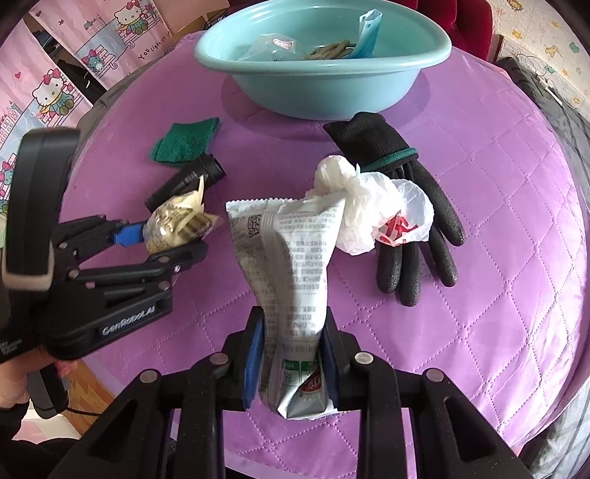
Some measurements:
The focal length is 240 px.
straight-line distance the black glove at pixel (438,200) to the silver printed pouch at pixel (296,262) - 113 mm
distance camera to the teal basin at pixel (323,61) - 124 mm
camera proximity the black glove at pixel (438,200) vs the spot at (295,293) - the spot at (295,293)
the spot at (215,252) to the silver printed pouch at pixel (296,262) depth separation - 92 mm
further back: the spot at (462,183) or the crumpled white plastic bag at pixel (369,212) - the spot at (462,183)
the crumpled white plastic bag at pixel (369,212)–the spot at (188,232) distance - 139 mm
